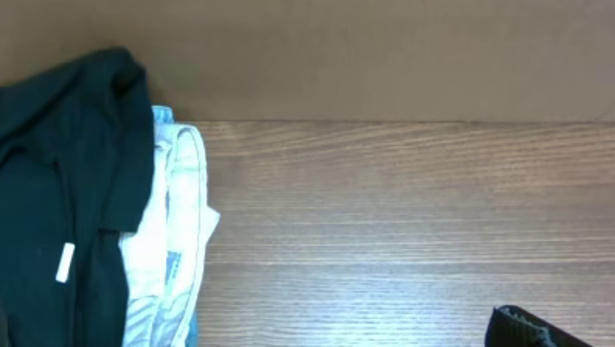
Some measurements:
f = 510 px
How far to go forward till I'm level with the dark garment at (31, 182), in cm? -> about 26.9 cm
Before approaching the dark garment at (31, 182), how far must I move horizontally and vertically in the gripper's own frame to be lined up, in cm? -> 17.0 cm to the left and 12.8 cm down
